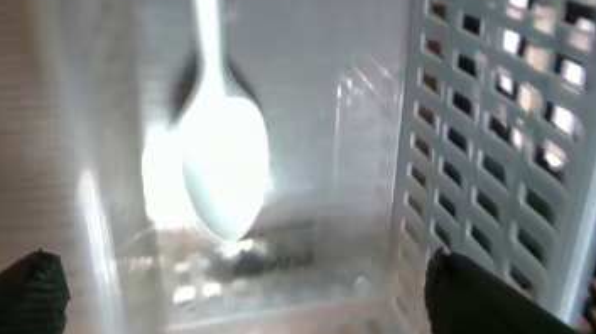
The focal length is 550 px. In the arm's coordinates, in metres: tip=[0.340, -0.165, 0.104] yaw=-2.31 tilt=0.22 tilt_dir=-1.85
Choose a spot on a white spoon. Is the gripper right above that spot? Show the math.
White spoon: at (220, 127)
Spot straight below the gripper: (176, 73)
Offset right in the image: about 0.016 m
Offset up in the image: about -0.022 m
Image right, in the arm's axes = (cos(yaw), sin(yaw)) = (cos(-2.31), sin(-2.31)) = (-0.674, -0.739)
Image up, in the arm's axes = (-sin(yaw), cos(yaw)) = (0.739, -0.674)
Move = offset right * image right + offset up * image up = 0.016 * (-0.674, -0.739) + (-0.022) * (0.739, -0.674) = (-0.027, 0.003) m
Target = tip + move = (0.340, -0.165) + (-0.027, 0.003) = (0.313, -0.162) m
Distance to move = sqrt((-0.027)^2 + 0.003^2) = 0.027 m
Lined up (within 0.02 m)? 0.027 >= 0.02, so no
